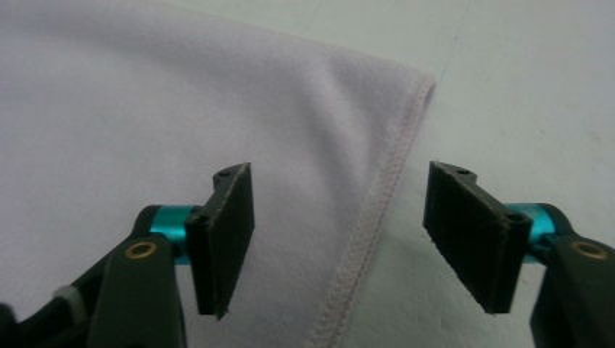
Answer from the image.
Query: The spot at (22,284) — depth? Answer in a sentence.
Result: The spot at (22,284) lies at roughly 0.119 m from the camera.
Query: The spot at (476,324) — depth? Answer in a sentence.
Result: The spot at (476,324) lies at roughly 0.099 m from the camera.
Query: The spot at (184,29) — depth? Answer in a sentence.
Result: The spot at (184,29) lies at roughly 0.172 m from the camera.
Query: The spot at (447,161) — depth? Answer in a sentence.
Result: The spot at (447,161) lies at roughly 0.124 m from the camera.
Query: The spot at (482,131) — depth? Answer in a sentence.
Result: The spot at (482,131) lies at roughly 0.129 m from the camera.
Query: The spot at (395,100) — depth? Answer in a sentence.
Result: The spot at (395,100) lies at roughly 0.139 m from the camera.
